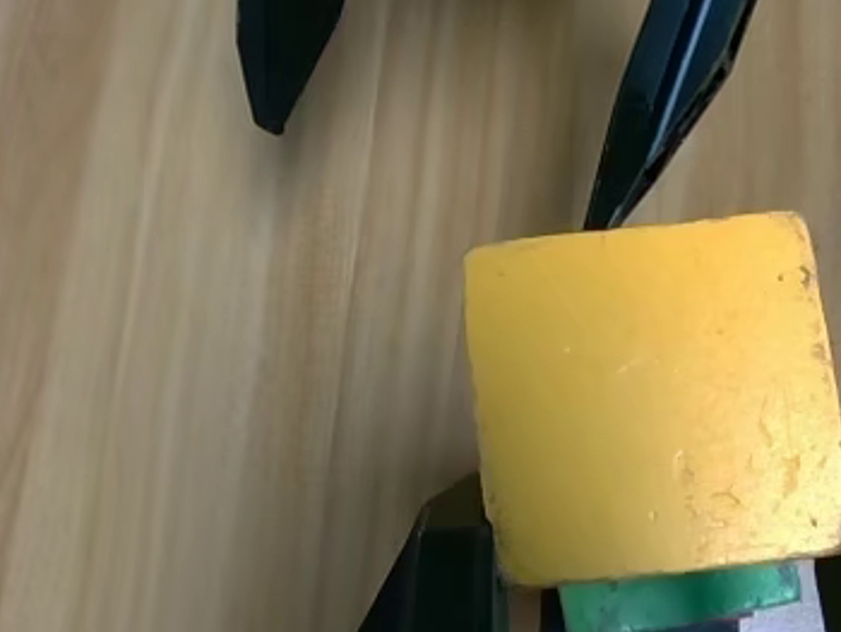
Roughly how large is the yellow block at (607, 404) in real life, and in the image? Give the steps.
Real size ~ 4.3 cm
Endpoints: (480, 419), (836, 380)
Apparent size = sqrt((836 - 480)**2 + (419 - 380)**2) = 358 px
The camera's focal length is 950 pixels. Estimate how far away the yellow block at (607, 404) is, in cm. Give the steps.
Depth = focal length * real size / apparent size = 950 * 4.3 / 358 = 11.4 cm
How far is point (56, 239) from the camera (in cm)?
26.4
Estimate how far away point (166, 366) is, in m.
0.258
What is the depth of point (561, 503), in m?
0.112
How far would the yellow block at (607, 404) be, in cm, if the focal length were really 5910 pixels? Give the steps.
Depth = focal length * real size / apparent size = 5910 * 4.3 / 358 = 71.0 cm
